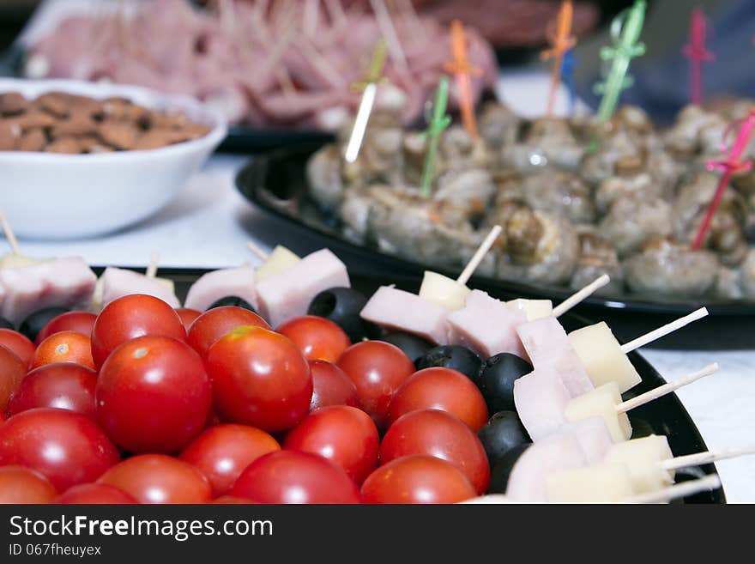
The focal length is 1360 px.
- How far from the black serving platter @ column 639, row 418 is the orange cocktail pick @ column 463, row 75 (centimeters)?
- 30.4 centimetres
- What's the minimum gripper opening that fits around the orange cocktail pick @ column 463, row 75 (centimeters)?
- 1.6 centimetres
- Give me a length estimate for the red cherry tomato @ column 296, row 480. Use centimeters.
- 2.9 centimetres
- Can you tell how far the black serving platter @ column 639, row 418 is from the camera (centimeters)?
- 39.7 centimetres
